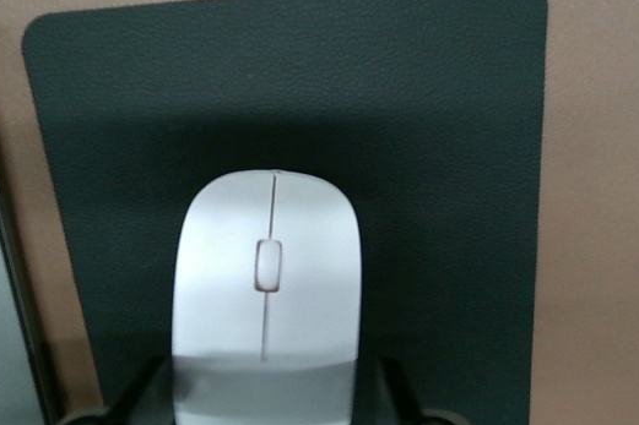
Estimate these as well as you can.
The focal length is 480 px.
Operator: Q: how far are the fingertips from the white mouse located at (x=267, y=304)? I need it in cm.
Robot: The white mouse located at (x=267, y=304) is 3.6 cm away.
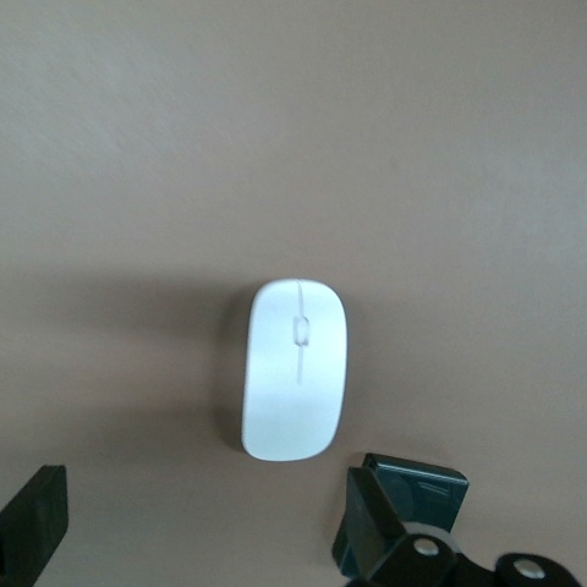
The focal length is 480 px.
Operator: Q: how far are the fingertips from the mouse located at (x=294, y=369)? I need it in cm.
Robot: The mouse located at (x=294, y=369) is 11.5 cm away.
